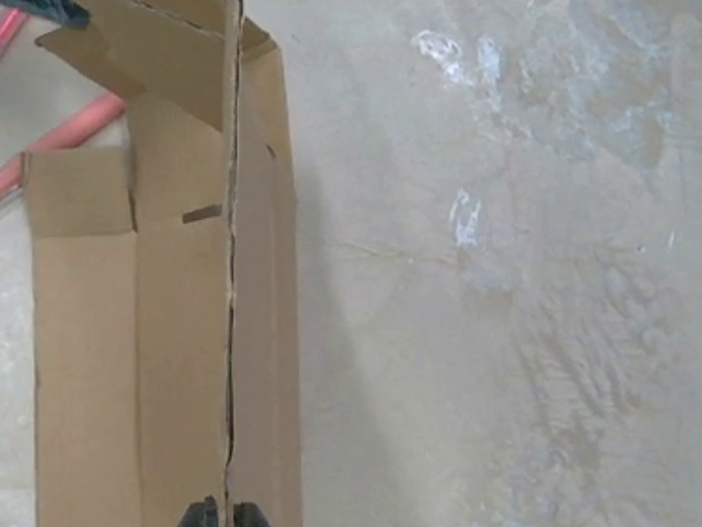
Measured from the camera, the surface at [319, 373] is 35.1 cm away.
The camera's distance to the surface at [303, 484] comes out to 34.2 cm.
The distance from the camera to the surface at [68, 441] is 34.0 cm.
